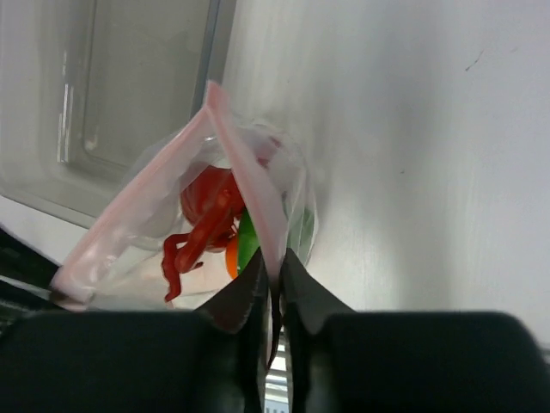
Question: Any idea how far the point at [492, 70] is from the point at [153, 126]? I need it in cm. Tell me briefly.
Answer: Looks like 41.1 cm.

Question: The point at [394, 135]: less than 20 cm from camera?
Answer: Nope

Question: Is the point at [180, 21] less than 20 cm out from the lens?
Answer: Nope

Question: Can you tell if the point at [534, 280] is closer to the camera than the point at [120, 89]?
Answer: Yep

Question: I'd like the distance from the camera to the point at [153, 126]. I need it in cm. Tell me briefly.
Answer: 46.1 cm, roughly.

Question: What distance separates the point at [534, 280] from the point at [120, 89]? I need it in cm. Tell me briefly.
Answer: The distance is about 56.4 cm.

